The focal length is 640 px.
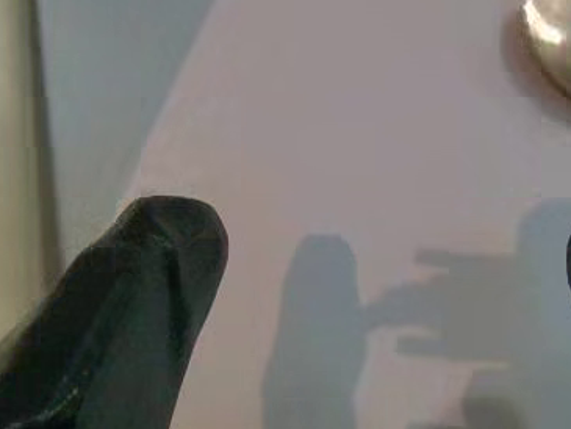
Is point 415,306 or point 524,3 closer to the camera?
point 415,306

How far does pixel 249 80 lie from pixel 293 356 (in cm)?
9.7

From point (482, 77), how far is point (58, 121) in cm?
14.2

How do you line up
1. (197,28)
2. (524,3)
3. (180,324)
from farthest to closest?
(197,28) > (524,3) > (180,324)

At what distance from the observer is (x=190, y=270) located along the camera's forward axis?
89mm

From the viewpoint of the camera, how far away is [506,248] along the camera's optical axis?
135 millimetres

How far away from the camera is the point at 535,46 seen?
0.163 metres

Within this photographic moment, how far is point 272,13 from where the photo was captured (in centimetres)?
21.9

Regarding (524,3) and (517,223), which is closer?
(517,223)

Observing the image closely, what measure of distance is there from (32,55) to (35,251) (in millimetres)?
109

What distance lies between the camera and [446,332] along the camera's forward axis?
12.9 centimetres

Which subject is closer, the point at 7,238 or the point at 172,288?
the point at 172,288

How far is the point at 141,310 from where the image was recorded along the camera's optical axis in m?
0.074

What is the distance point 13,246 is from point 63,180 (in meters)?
0.027

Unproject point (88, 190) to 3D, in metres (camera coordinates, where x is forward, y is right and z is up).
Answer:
(0.196, -0.058, 0.007)

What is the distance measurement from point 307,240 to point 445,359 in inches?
1.79

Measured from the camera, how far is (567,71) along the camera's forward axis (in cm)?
15.5

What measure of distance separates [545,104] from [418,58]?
0.041 m

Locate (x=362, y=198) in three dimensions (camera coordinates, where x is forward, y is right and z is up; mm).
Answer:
(157, 19, 4)

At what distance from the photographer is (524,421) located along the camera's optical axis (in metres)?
0.112

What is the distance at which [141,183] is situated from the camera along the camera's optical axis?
189 millimetres

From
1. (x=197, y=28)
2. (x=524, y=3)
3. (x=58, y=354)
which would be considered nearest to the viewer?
(x=58, y=354)

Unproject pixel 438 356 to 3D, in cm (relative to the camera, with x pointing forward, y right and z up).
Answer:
(12.6, 3.1, -2.8)
